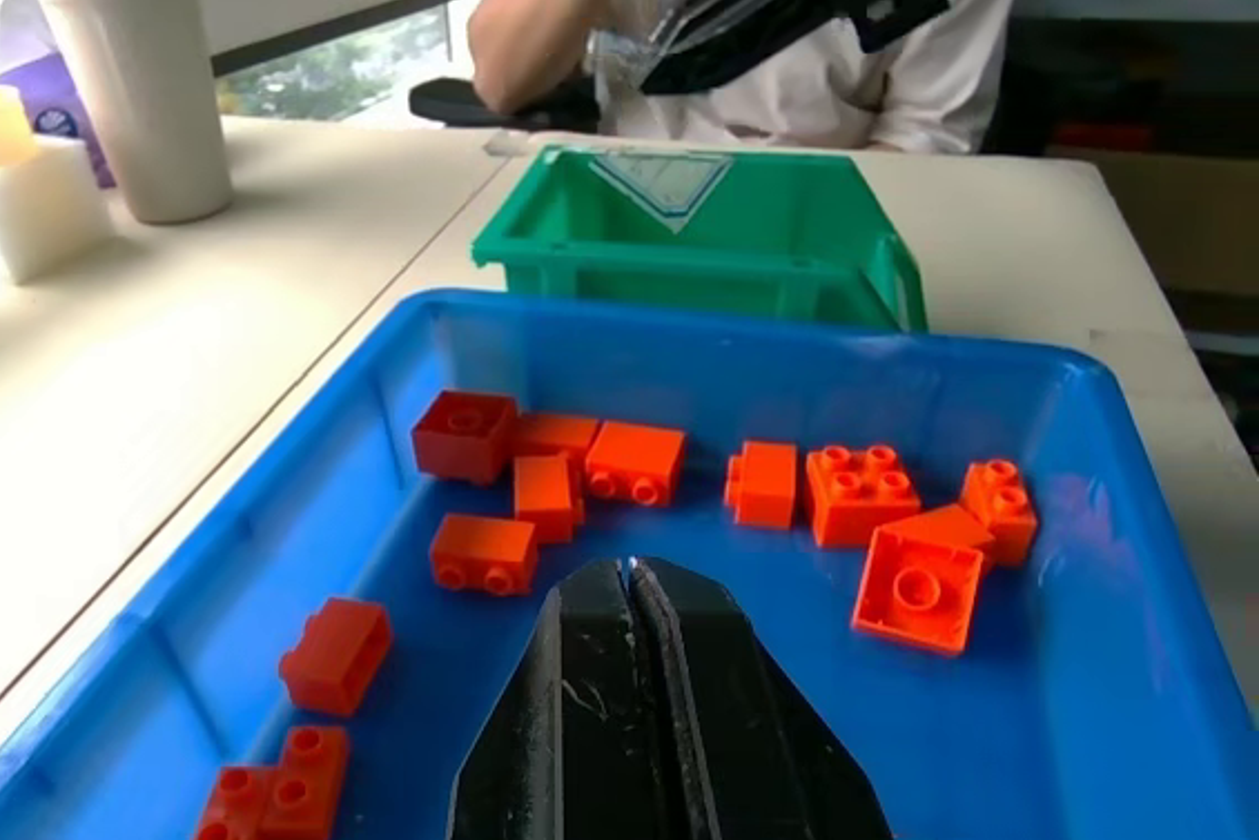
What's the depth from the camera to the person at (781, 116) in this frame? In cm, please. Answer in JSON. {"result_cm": 84.1}
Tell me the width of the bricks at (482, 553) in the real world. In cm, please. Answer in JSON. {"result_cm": 3.2}
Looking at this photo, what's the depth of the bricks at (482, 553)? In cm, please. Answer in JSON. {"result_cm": 27.0}
